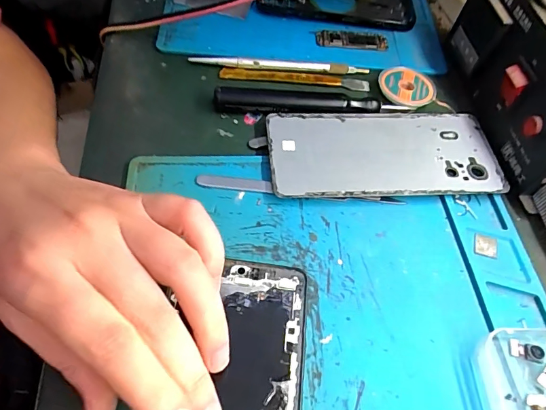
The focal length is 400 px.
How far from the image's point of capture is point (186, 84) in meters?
0.32

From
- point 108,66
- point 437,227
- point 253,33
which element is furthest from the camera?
point 253,33

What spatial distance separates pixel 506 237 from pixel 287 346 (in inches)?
6.27

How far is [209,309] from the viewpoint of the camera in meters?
0.17

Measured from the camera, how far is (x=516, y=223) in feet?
0.89

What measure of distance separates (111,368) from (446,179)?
0.758 feet

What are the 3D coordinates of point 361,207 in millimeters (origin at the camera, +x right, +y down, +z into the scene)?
(58, 2, 262)

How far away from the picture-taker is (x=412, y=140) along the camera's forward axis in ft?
0.94

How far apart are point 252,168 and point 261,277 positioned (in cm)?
8.1

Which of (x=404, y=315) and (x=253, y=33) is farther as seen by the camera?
(x=253, y=33)

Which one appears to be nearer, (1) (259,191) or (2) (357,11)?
(1) (259,191)

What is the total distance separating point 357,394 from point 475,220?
0.14m

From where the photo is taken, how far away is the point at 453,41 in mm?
320

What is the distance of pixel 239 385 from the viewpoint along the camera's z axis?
0.20 m

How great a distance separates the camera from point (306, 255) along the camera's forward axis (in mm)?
242

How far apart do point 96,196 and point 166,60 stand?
0.18 meters

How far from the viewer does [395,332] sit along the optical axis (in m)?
0.22

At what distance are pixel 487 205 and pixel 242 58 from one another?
8.37 inches

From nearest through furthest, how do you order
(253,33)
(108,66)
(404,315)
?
(404,315), (108,66), (253,33)

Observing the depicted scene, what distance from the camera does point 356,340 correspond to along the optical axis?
0.22 m

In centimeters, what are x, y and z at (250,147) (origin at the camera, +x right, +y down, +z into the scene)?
(-1.6, -4.1, 28.6)

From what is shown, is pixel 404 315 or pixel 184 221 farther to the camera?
pixel 404 315

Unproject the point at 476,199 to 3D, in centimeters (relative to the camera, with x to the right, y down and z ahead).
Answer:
(13.7, -0.4, 27.1)
